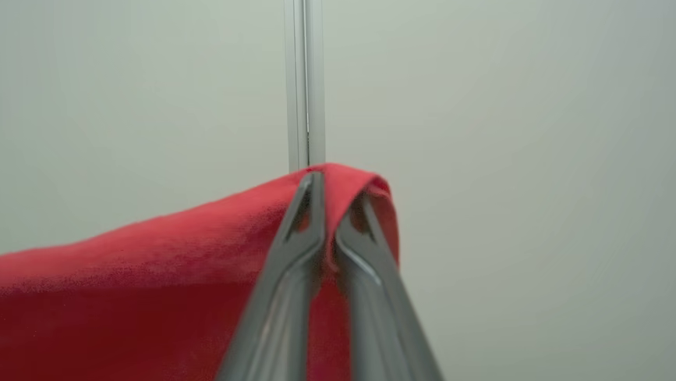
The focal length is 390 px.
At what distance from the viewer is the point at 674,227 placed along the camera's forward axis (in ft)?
1.729

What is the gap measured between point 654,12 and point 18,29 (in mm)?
965

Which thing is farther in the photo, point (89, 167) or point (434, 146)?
point (89, 167)

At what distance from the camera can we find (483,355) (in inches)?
23.90

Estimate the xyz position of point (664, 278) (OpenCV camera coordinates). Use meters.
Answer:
(0.472, 0.127, 0.545)

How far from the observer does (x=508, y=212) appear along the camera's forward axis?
1.859ft

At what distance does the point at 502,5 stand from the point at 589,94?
173mm

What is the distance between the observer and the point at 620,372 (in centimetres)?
58.1

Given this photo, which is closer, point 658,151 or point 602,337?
point 658,151

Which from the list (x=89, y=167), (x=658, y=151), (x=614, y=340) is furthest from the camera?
(x=89, y=167)

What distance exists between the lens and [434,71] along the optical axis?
542 millimetres

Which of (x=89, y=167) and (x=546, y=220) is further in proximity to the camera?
(x=89, y=167)

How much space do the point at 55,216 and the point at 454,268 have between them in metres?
0.689

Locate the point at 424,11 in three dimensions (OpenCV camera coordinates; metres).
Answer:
(0.123, -0.256, 0.524)

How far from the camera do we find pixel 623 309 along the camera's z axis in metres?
0.564

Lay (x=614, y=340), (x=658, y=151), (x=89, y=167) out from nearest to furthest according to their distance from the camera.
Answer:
(x=658, y=151) < (x=614, y=340) < (x=89, y=167)

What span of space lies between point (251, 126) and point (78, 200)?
33.9 centimetres

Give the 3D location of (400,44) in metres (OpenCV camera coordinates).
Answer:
(0.091, -0.214, 0.541)

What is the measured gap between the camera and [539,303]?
1.905ft

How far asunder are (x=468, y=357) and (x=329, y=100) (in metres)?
0.458

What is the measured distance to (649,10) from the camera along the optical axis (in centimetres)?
47.6

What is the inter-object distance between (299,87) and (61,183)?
45.5cm

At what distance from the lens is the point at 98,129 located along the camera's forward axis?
0.623 m
